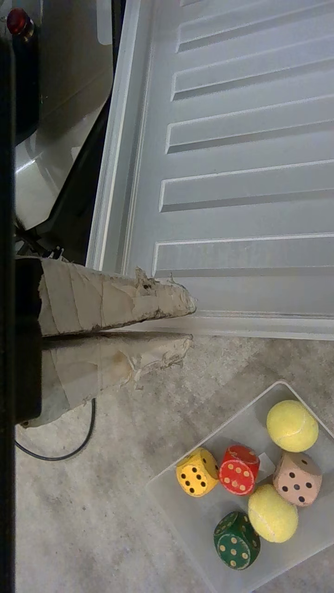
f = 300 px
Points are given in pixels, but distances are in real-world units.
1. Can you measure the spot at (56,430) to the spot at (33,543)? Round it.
Just about 0.25 m.
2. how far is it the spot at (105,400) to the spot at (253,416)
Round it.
That's roughly 0.27 m.
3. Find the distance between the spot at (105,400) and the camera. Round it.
It's 0.55 m away.
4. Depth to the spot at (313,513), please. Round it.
I'd estimate 0.38 m.
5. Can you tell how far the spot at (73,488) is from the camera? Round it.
Estimated at 0.57 m.
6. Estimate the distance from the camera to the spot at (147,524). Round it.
It's 0.51 m away.
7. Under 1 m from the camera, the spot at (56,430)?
yes
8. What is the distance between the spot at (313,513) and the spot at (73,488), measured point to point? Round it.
They're about 0.42 m apart.
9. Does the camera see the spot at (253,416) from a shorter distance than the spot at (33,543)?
yes
